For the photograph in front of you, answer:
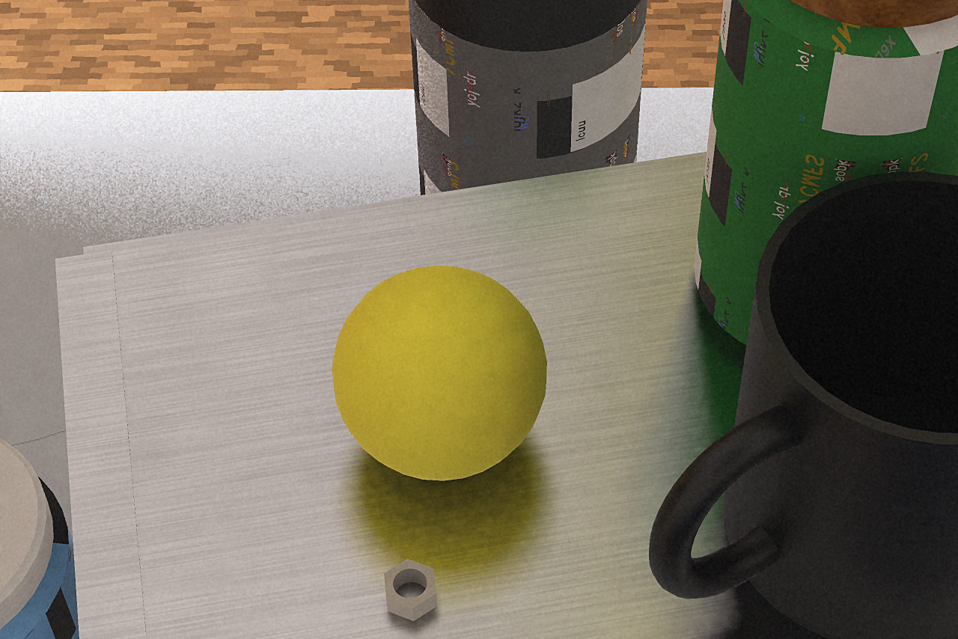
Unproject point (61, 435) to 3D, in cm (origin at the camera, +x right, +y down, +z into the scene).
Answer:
(-16.6, 4.6, 74.3)

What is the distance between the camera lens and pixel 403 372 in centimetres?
46.7

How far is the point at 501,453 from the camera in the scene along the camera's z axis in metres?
0.484

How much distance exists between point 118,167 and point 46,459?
0.158 metres

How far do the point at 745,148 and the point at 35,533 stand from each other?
0.782ft

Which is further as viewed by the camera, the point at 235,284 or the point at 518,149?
the point at 518,149

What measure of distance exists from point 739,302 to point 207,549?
15.9 centimetres

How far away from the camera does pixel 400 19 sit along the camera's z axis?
187.8 centimetres

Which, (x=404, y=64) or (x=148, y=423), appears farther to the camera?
(x=404, y=64)

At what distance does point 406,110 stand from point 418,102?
5.59 inches

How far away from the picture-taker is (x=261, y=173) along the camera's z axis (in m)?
0.830

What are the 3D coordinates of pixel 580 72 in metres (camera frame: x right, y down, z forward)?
(0.036, -0.088, 0.665)

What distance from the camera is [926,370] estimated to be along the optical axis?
1.650ft

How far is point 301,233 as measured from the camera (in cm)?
56.4

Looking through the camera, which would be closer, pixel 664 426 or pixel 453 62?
pixel 664 426

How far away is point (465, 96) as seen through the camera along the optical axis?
2.223 ft

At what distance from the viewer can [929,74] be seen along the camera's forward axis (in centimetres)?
43.6
